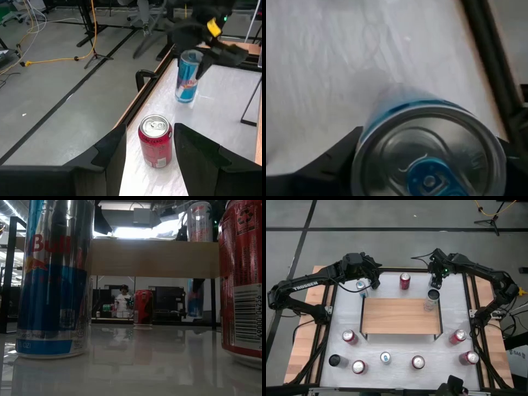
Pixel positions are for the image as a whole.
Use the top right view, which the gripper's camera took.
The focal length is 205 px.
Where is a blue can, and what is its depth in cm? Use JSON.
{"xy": [429, 161], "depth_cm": 7.5}
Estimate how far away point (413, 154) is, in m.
0.078
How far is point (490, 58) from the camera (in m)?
0.236
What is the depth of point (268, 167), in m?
0.219
